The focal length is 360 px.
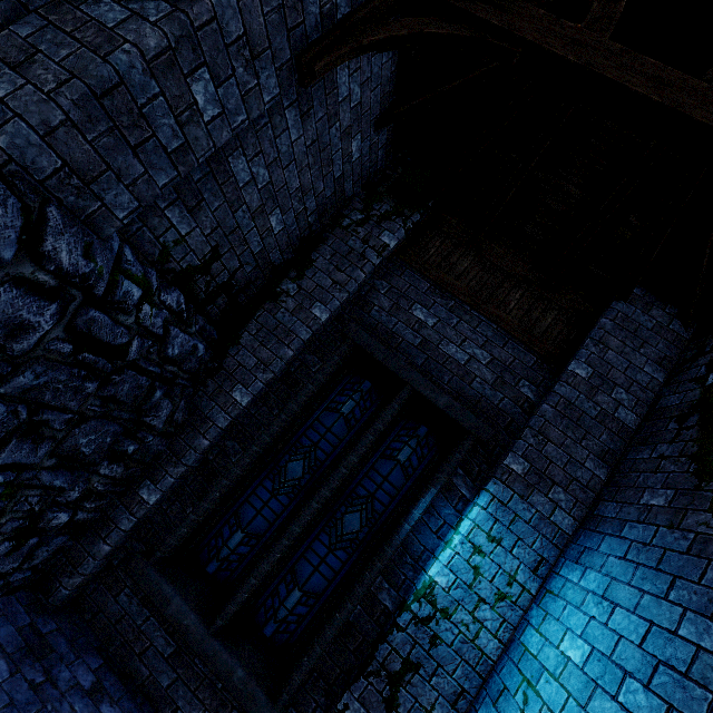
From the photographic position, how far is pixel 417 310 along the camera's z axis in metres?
5.09

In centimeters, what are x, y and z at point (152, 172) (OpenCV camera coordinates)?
(-146, -132, 255)

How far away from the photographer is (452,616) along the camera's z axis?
12.1ft

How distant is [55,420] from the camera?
116 inches

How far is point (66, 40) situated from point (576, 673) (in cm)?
560

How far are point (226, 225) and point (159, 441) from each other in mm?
2578

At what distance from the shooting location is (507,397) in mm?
4676

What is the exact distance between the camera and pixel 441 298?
515cm

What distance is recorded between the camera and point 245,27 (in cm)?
244

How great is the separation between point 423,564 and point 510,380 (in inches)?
99.1

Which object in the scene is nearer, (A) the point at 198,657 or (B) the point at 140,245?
(B) the point at 140,245

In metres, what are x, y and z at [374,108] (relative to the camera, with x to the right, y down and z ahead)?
(0.24, -3.20, 4.61)

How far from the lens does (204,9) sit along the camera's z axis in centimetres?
218

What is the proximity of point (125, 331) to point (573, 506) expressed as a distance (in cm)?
488

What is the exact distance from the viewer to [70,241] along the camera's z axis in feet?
7.52

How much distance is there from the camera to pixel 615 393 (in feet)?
14.3

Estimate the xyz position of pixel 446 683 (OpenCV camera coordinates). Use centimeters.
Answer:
(88, 321, 350)

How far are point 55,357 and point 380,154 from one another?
4907 mm

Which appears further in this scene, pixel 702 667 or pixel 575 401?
pixel 575 401

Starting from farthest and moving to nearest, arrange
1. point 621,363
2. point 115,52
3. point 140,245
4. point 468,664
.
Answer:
point 621,363
point 468,664
point 140,245
point 115,52

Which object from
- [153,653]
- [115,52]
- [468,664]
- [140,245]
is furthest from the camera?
[153,653]

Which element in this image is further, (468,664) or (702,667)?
(468,664)

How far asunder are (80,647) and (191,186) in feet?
15.6
